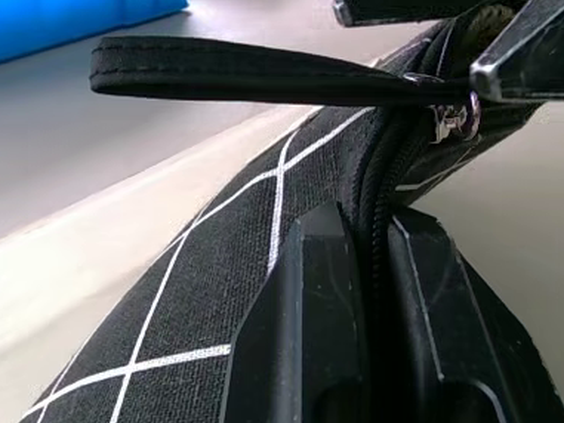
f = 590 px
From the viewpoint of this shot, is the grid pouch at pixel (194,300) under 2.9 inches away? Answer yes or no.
No.
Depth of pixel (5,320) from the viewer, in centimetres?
The depth is 19.4 centimetres.
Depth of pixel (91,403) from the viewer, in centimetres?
I'd say 11.9 centimetres.
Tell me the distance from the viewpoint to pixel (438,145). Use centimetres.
Looks like 11.3 centimetres.
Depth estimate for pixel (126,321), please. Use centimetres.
I'd say 13.1 centimetres.
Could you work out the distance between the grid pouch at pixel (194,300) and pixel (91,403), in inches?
Looks like 1.2 inches.
